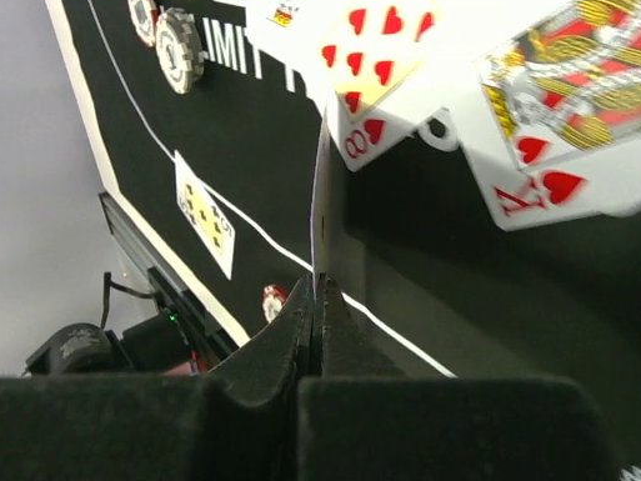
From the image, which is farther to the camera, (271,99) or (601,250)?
(271,99)

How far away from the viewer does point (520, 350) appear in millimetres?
158

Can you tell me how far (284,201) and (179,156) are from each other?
0.483 ft

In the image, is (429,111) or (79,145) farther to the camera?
(79,145)

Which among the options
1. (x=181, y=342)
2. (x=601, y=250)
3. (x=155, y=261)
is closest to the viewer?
(x=601, y=250)

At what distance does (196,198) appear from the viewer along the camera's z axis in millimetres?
367

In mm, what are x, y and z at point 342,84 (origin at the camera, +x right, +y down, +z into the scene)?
(8, -57, 178)

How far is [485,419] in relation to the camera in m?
0.032

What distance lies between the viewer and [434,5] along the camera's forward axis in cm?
13.3

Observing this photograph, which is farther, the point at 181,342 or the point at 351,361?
the point at 181,342

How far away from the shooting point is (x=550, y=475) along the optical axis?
0.098 feet

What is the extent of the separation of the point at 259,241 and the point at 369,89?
15.3 centimetres

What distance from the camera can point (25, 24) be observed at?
57.8 centimetres

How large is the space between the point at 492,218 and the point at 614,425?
69mm

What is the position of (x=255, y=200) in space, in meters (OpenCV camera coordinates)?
(-0.037, -0.023, 0.283)

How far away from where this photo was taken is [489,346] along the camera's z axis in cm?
16.9

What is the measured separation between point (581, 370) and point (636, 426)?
1.9 cm

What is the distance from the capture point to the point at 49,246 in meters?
0.718

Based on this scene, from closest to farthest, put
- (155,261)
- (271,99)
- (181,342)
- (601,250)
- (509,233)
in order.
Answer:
(601,250) → (509,233) → (271,99) → (181,342) → (155,261)

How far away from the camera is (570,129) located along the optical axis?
0.115 metres

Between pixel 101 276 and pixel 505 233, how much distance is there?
30.07 inches

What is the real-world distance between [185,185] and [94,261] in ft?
1.548

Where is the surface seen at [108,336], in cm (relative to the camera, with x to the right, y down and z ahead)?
(-21.7, 9.8, 51.1)
